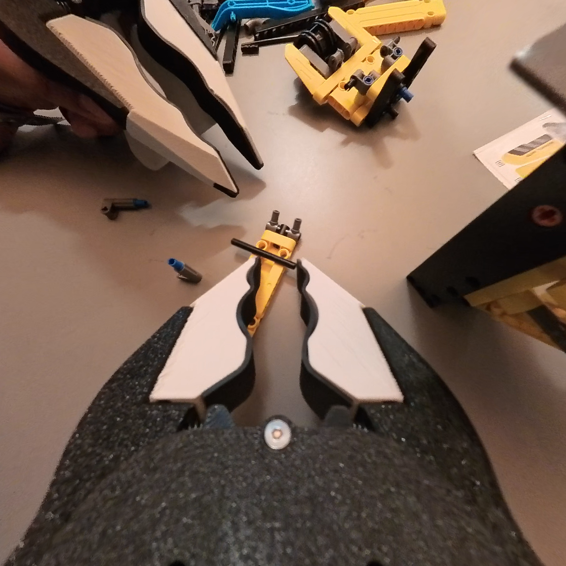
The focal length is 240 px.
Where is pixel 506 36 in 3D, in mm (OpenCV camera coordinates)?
(184, -204, 196)

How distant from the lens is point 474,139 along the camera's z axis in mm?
174

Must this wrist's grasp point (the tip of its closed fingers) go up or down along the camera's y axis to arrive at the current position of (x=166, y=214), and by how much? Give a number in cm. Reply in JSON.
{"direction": "up", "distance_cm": 3.8}

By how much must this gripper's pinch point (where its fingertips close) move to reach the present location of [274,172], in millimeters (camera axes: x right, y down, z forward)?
(-6, -71, 30)

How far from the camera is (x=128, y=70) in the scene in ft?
0.385

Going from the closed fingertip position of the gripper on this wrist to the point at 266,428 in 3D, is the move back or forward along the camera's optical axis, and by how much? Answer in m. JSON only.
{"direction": "back", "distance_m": 0.098}

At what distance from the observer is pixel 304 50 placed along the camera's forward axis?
0.177 metres

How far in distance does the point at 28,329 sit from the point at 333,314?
212mm

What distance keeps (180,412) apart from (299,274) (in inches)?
3.50

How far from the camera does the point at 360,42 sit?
0.598 feet

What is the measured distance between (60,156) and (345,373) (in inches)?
11.32

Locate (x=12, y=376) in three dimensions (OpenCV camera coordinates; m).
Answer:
(-0.180, 0.062, 0.158)

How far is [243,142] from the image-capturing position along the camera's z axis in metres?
0.161

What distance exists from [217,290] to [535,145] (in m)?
0.238

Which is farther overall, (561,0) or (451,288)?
(561,0)

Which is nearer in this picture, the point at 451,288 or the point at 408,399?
the point at 408,399

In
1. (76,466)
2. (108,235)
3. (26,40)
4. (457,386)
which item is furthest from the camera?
(108,235)

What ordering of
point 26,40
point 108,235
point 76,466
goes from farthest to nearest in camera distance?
point 108,235 → point 26,40 → point 76,466

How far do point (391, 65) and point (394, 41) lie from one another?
22 mm

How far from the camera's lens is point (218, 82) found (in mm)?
147

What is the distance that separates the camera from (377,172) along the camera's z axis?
0.174 metres

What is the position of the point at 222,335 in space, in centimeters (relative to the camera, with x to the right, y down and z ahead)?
(-2.1, 1.8, 8.2)

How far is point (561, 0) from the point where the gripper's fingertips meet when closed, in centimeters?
32.7

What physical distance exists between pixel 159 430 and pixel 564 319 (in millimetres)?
143

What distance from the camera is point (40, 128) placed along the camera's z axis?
0.716ft

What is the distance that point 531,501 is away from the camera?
11.7 centimetres
